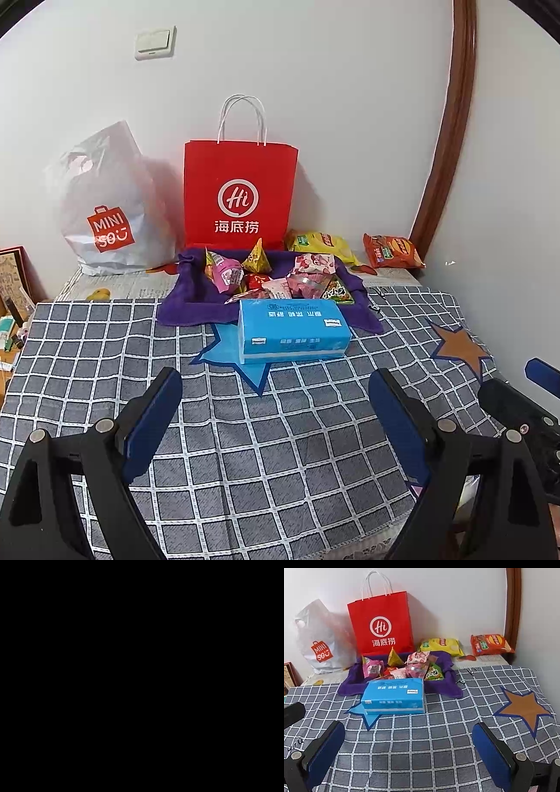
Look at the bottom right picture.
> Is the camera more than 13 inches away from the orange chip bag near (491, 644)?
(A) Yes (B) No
A
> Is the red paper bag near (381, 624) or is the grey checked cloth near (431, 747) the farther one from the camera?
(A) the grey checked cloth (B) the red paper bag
B
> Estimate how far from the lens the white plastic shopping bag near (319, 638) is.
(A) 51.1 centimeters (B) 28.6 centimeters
A
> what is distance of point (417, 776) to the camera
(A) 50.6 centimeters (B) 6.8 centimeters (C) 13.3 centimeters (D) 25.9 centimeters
D
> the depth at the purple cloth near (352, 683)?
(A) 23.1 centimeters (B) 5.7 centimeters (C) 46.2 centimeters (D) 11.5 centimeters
C
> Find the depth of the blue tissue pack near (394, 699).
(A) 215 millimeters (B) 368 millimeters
B
